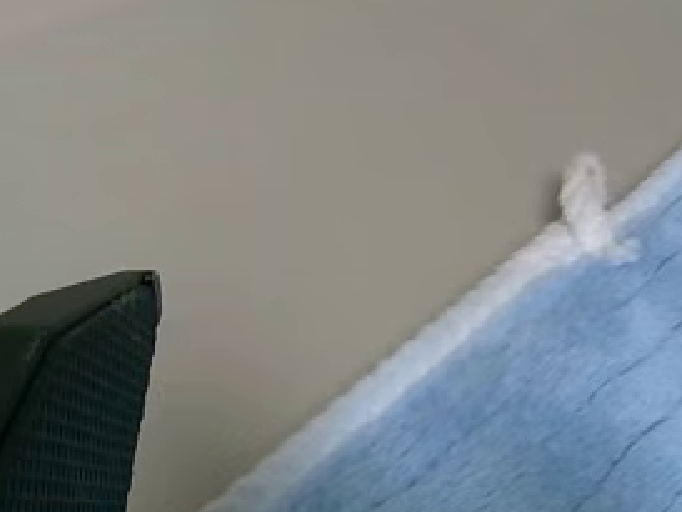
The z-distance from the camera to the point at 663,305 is 23 cm.
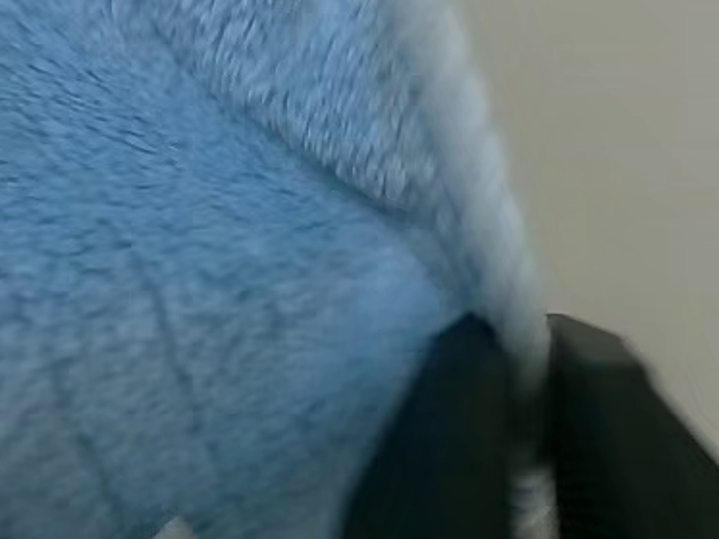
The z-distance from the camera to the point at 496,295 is 9 cm.
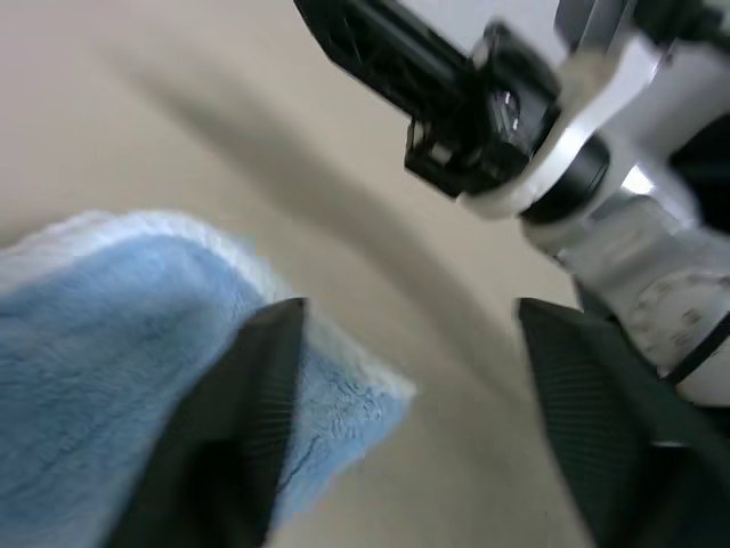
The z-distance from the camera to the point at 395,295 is 28 cm.
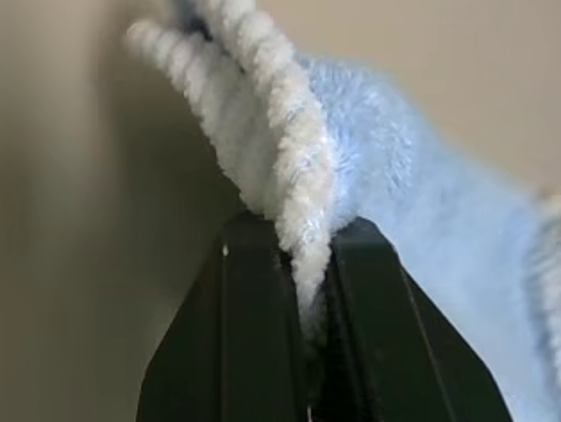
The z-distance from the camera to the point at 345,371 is 7 cm.
